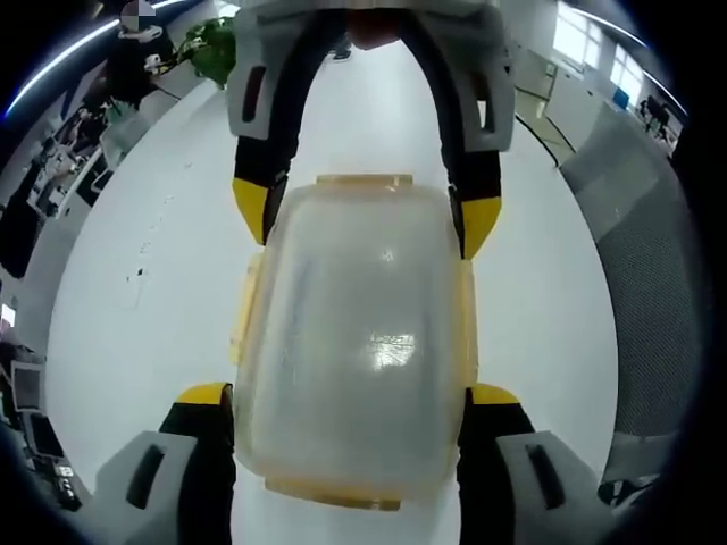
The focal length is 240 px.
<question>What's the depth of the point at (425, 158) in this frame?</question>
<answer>24.5 centimetres.</answer>
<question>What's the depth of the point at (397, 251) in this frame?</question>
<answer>15.8 centimetres.</answer>
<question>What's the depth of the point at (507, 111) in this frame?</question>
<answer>6.7 centimetres.</answer>
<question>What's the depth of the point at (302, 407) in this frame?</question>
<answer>12.2 centimetres.</answer>
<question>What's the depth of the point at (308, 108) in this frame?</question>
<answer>33.2 centimetres.</answer>
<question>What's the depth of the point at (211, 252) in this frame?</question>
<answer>21.9 centimetres.</answer>
